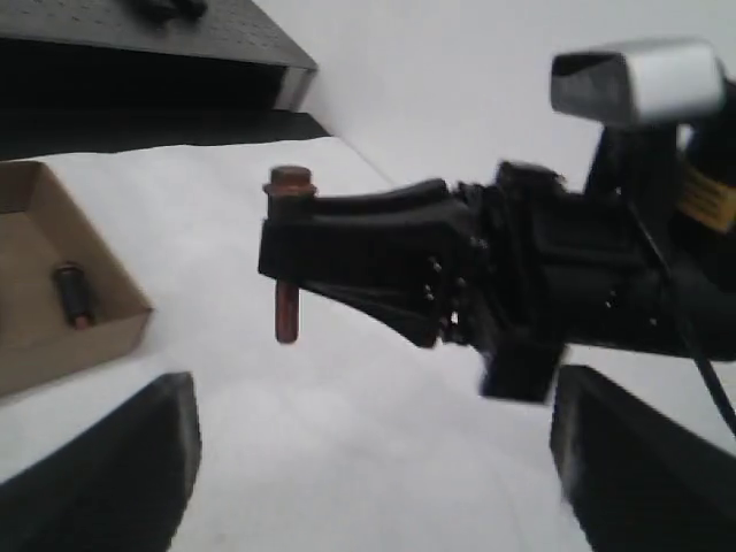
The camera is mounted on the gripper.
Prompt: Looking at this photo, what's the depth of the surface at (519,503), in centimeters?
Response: 51.4 cm

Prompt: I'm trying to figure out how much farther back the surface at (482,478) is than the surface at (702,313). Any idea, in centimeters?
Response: 30.3 cm

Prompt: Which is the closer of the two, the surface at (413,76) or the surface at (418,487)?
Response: The surface at (418,487)

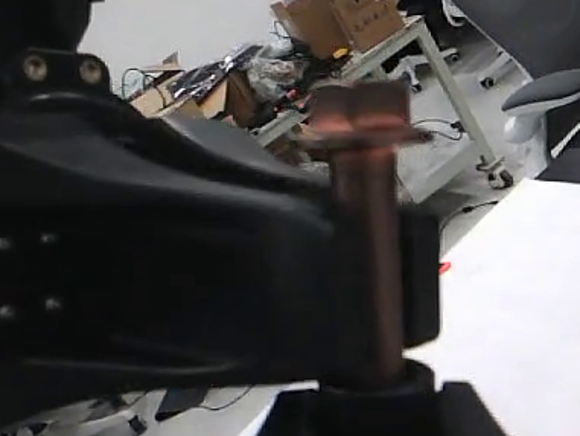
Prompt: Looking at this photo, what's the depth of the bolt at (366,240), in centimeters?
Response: 10.2 cm

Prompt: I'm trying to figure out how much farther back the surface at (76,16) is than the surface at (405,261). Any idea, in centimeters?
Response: 7.2 cm

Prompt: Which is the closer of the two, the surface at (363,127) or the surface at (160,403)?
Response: The surface at (363,127)

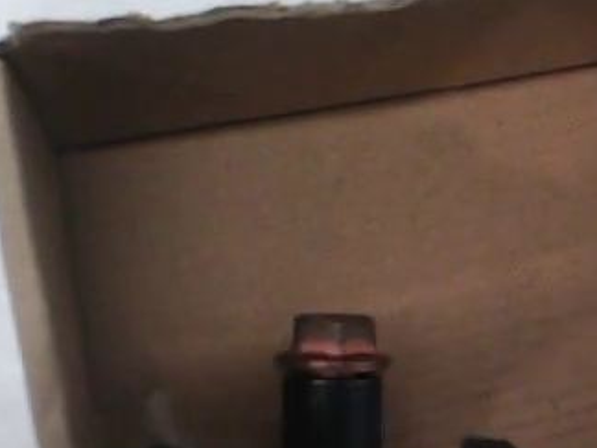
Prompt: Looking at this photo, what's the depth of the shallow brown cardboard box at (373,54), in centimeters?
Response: 16.3 cm

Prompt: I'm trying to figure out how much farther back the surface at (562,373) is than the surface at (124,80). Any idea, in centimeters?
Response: 4.0 cm

